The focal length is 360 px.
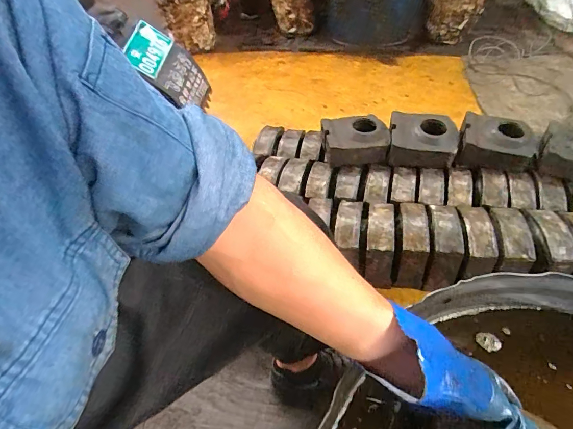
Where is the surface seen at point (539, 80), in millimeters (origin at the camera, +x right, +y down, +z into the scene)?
(1192, -633, 1583)

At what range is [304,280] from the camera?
12.10 inches

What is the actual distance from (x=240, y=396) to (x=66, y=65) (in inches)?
29.33

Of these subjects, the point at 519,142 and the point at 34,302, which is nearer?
the point at 34,302

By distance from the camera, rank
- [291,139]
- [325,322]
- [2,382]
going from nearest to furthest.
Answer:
[2,382]
[325,322]
[291,139]

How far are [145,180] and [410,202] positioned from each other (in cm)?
79.3

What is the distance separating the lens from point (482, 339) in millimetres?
481

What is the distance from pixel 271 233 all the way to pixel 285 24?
7.745 ft

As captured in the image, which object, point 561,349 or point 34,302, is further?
point 561,349

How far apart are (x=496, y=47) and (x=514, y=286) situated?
1.73 meters

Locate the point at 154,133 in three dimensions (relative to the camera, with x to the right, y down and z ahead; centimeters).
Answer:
(-8.7, -5.4, 24.8)

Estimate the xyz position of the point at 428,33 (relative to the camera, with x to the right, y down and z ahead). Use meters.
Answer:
(0.851, -1.079, 2.060)

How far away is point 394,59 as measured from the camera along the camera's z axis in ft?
6.23

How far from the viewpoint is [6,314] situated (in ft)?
0.67

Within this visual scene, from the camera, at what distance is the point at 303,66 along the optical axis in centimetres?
203.7

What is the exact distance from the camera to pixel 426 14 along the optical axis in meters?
1.94

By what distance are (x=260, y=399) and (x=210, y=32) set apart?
2.27 m

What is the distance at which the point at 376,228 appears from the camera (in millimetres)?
844

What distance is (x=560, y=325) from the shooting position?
47.2 cm

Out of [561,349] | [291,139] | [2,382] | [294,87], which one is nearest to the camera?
[2,382]

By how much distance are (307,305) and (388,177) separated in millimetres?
741

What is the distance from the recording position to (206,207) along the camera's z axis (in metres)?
0.27

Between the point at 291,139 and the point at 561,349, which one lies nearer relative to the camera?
the point at 561,349
